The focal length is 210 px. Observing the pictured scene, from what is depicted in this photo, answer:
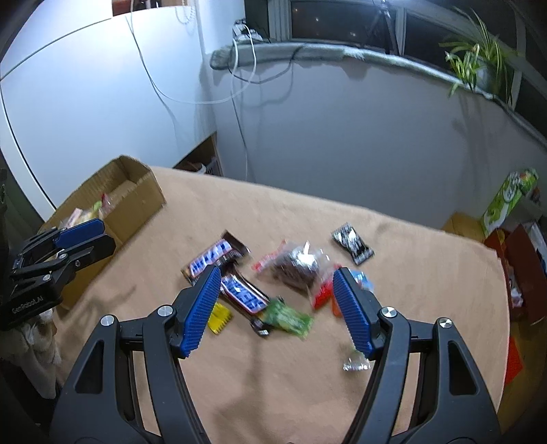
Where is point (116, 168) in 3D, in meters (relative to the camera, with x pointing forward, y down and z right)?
(0.324, -0.095, -0.312)

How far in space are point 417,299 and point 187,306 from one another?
227 mm

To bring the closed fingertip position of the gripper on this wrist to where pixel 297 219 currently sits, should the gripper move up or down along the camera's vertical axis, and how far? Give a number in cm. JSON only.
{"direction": "up", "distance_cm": 3.4}

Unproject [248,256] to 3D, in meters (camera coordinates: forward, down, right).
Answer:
(0.235, 0.045, -0.030)

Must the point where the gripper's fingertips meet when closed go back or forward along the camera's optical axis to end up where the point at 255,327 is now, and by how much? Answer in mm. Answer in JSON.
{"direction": "forward", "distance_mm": 47}

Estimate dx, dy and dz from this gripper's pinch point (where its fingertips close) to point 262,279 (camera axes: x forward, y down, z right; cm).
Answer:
(8.6, 2.9, -1.4)

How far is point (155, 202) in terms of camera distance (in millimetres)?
279

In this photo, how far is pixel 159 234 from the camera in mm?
261

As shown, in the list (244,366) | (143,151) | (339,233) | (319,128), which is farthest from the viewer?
(319,128)

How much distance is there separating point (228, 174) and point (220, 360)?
0.823 metres

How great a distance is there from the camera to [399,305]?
18.0cm

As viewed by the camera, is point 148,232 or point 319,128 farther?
point 319,128

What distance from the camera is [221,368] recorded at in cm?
15.3

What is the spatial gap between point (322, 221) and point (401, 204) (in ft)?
1.815

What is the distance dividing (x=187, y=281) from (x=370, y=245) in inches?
8.49

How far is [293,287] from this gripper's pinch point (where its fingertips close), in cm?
8.8

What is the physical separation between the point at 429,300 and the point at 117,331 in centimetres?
26.9

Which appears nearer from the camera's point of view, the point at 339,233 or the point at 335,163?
the point at 339,233

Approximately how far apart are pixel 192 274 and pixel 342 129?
0.563 m

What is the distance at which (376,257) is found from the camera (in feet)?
0.728

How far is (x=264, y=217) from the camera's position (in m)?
0.272

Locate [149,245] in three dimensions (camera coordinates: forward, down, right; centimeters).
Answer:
(25.0, 3.8, -16.9)

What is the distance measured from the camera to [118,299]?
194 mm

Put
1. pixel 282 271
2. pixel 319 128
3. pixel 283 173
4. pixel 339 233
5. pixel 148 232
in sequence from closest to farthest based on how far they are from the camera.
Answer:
pixel 282 271 < pixel 339 233 < pixel 148 232 < pixel 319 128 < pixel 283 173

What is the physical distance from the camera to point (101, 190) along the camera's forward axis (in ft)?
1.013

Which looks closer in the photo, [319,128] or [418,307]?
[418,307]

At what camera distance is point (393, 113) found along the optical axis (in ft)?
1.514
